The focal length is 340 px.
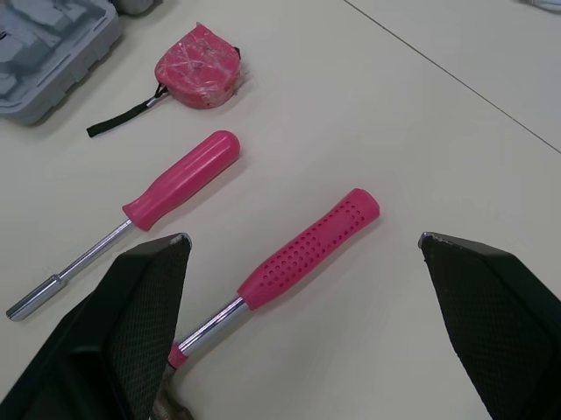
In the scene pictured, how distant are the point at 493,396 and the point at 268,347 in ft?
0.481

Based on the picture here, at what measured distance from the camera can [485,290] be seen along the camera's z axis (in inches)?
2.85

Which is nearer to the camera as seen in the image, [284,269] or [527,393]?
[527,393]

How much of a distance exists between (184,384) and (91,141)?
7.14 inches

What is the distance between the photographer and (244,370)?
197mm

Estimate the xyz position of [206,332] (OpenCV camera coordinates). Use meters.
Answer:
(-0.044, 0.069, 0.196)

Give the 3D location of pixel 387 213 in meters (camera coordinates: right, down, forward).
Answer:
(0.070, 0.001, 0.229)

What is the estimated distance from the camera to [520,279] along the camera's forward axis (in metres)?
0.067

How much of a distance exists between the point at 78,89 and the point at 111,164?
0.074 m

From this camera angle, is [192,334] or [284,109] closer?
[192,334]

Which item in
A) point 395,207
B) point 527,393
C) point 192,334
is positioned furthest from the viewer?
point 395,207

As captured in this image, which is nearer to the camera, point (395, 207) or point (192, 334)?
point (192, 334)

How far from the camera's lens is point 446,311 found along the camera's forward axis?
90 millimetres

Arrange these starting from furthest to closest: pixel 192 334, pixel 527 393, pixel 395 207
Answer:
1. pixel 395 207
2. pixel 192 334
3. pixel 527 393

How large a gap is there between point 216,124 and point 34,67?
0.152m

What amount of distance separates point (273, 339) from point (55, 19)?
287 millimetres

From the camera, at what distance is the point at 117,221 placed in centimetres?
23.0

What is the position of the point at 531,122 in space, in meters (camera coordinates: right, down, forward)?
(0.186, -0.067, 0.253)

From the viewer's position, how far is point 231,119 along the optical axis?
256 millimetres

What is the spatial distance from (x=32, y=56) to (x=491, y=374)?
34.4 centimetres

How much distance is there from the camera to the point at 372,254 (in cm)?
22.0

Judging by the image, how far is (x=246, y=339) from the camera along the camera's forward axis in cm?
20.3

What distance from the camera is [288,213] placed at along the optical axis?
0.230 metres
